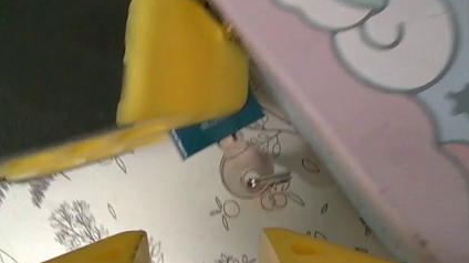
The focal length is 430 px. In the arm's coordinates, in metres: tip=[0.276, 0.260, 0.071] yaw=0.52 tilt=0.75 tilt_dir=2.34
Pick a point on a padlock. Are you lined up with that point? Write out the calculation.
Padlock: pixel (249, 168)
Where the gripper would land if lowered vertically: (239, 234)
Error right in the picture ≈ 0.005 m
Error up in the picture ≈ 0.023 m
Picture right, in the arm's axes = (cos(yaw), sin(yaw)) = (cos(0.52), sin(0.52)) = (0.868, 0.497)
Picture up, in the arm's axes = (-sin(yaw), cos(yaw)) = (-0.497, 0.868)
Move = error right × picture right + error up × picture up = 0.005 × (0.868, 0.497) + 0.023 × (-0.497, 0.868) = (-0.007, 0.022) m
Goal = tip + move = (0.276, 0.260) + (-0.007, 0.022) = (0.269, 0.282) m
Length of the move = √((-0.007)² + 0.022²) = 0.023 m
Lined up (within 0.02 m)? 0.023 ≥ 0.02, so no
